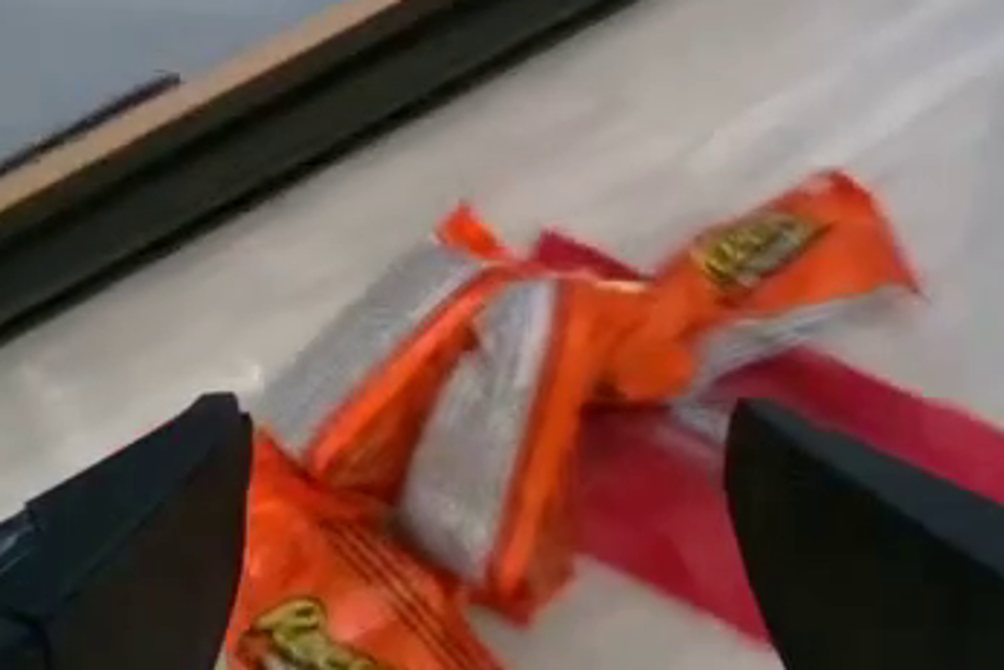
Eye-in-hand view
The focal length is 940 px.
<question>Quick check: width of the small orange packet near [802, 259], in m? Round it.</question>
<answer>0.03 m</answer>
